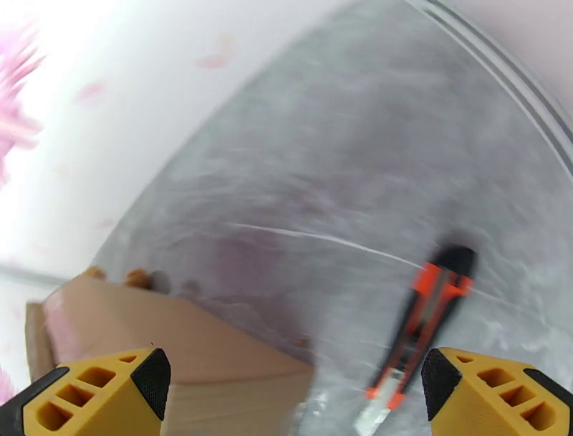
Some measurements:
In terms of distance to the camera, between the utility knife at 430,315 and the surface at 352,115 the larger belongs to the surface at 352,115.
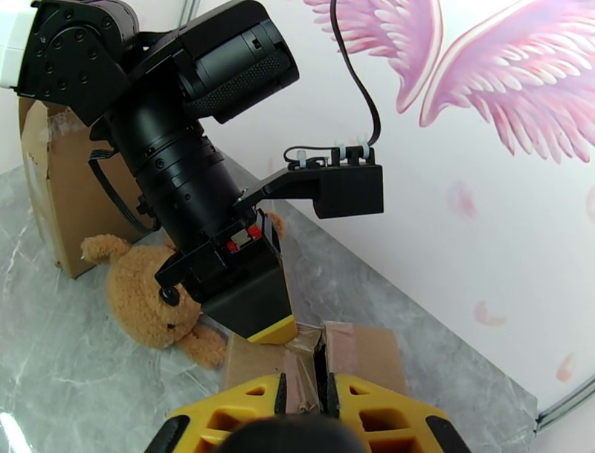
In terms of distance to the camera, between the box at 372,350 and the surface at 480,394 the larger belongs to the surface at 480,394.
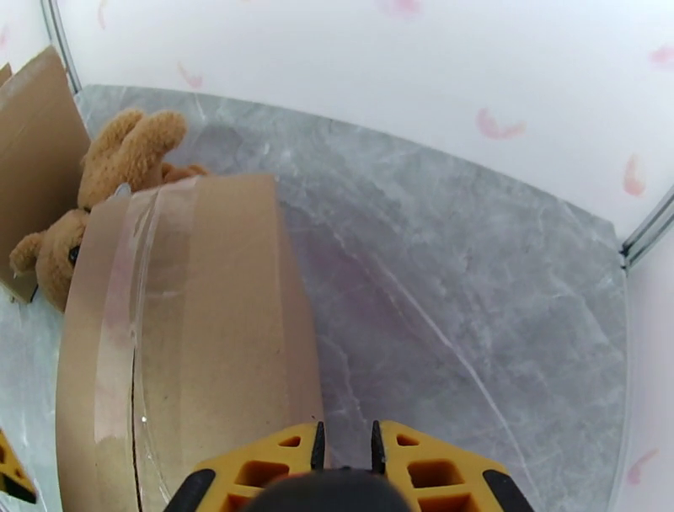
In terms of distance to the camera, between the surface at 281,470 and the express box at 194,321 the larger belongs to the express box at 194,321.
